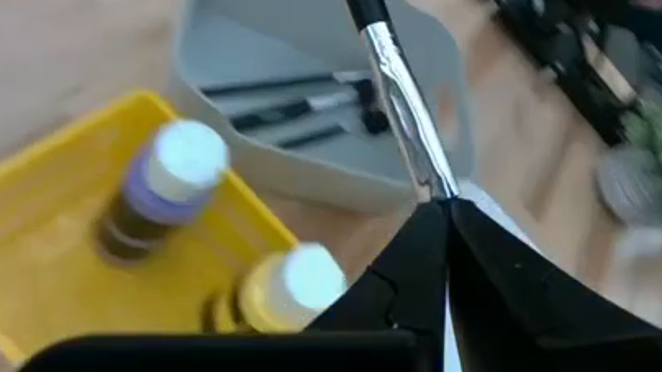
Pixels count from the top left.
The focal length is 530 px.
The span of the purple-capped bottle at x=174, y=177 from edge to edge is 3.2 centimetres.
